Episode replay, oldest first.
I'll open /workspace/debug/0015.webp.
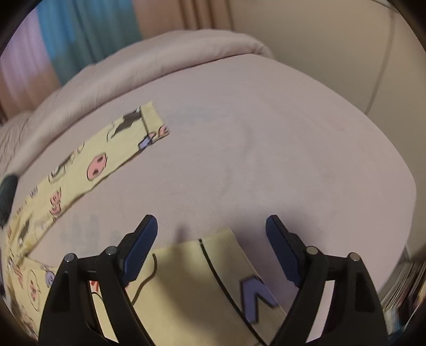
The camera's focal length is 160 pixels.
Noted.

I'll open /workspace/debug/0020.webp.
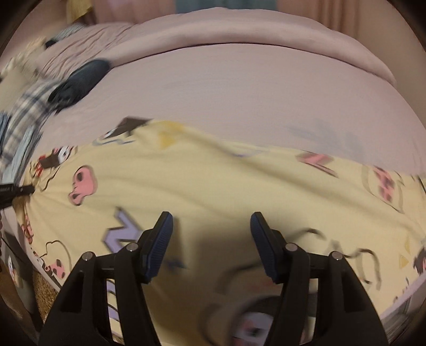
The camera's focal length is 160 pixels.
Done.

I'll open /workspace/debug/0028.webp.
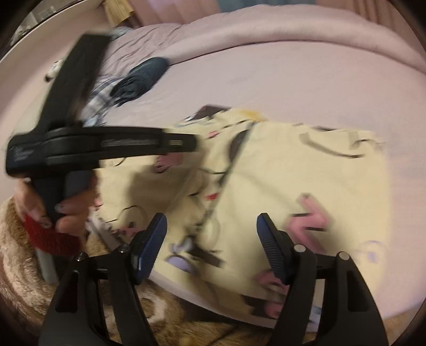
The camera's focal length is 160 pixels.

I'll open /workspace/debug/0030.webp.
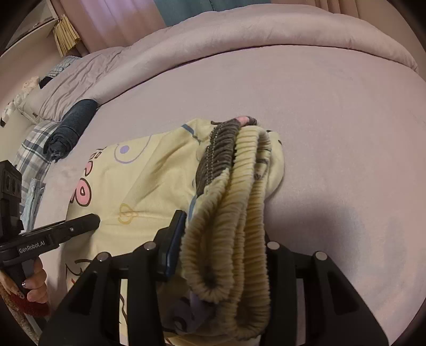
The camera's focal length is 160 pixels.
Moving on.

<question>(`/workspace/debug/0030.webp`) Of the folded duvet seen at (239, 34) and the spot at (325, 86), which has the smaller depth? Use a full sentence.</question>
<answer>Weighing the folded duvet seen at (239, 34) against the spot at (325, 86) for camera distance, the nearer is the spot at (325, 86).</answer>
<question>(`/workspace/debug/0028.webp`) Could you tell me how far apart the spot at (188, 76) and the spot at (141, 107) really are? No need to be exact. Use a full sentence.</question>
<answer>A straight line from the spot at (188, 76) to the spot at (141, 107) would be 165 mm long.</answer>
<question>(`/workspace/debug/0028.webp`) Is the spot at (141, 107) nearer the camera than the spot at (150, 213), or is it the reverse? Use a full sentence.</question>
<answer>Looking at the spot at (141, 107) and the spot at (150, 213), the camera sits closer to the spot at (150, 213).</answer>
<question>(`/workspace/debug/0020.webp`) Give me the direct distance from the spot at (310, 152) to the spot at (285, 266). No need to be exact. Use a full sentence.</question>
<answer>The 3D distance between the spot at (310, 152) and the spot at (285, 266) comes to 116 mm.</answer>
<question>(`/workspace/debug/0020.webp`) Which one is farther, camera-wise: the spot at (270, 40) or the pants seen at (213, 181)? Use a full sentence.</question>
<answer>Of the spot at (270, 40) and the pants seen at (213, 181), the one farther from the camera is the spot at (270, 40).</answer>
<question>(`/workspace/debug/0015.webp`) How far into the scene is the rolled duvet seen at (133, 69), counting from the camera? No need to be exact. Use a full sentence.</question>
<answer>The distance from the camera to the rolled duvet seen at (133, 69) is 359 mm.</answer>
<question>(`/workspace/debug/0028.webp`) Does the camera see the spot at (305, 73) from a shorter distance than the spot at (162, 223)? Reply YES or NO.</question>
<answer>NO.</answer>
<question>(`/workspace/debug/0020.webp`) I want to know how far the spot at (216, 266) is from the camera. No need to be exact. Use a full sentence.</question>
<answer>The camera is separated from the spot at (216, 266) by 101 mm.</answer>
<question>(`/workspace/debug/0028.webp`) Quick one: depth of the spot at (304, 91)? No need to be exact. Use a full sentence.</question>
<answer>Seen from the camera, the spot at (304, 91) lies at a depth of 211 mm.</answer>
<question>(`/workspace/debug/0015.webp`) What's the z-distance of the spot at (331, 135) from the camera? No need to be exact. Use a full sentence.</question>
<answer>Relative to the camera, the spot at (331, 135) sits at a depth of 192 mm.</answer>
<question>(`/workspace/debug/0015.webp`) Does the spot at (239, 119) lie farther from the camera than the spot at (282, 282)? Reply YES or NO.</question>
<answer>YES.</answer>
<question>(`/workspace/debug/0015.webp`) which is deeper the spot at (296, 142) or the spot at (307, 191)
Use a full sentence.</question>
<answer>Given the spot at (296, 142) and the spot at (307, 191), the farther one from the lens is the spot at (296, 142).</answer>
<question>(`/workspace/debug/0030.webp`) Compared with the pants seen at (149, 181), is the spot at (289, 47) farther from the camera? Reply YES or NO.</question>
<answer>YES.</answer>
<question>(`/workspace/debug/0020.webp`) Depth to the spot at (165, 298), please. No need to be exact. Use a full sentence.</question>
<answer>The spot at (165, 298) appears at a camera distance of 89 mm.</answer>
